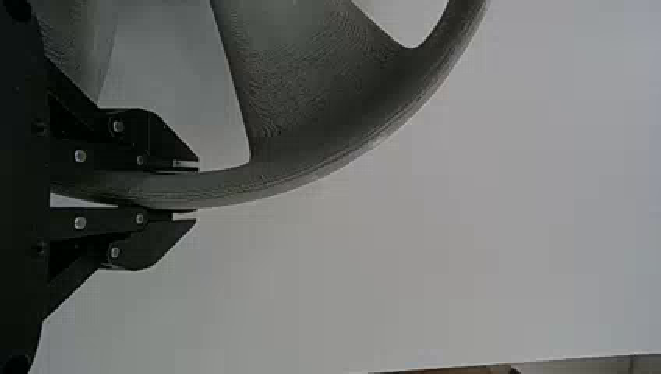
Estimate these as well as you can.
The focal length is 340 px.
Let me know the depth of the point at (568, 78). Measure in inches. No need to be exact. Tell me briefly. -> 10 in, roughly.
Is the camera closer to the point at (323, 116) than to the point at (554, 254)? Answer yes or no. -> Yes
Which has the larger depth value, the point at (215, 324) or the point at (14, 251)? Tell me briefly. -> the point at (215, 324)
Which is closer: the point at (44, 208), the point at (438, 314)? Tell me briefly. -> The point at (44, 208) is in front.
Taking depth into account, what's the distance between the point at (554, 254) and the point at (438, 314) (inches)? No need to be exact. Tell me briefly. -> About 4 in, straight-line.
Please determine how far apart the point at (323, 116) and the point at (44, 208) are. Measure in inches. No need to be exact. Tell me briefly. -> ~4 in
